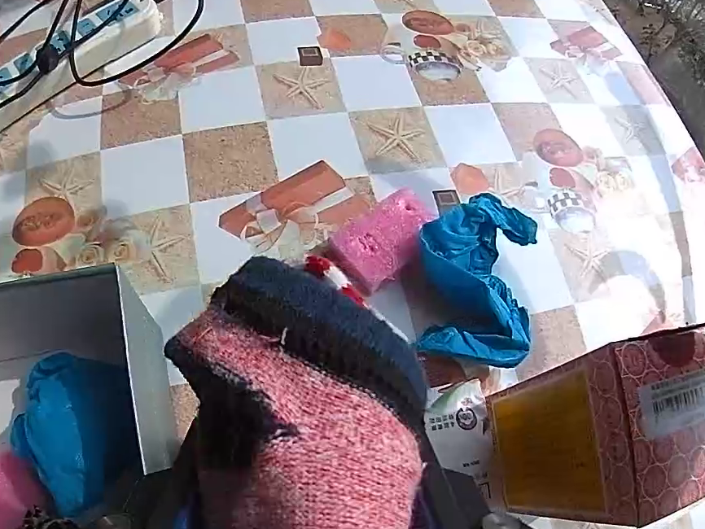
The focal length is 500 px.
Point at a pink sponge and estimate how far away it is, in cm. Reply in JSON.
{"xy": [373, 247], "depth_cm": 32.3}
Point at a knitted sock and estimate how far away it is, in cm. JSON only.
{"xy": [309, 439], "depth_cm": 7.9}
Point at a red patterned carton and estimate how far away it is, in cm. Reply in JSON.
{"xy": [622, 435], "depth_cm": 16.6}
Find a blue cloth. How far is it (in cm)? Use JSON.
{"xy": [74, 427], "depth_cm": 23.5}
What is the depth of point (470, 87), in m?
0.401
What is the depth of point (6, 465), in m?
0.259
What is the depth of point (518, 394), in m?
0.256
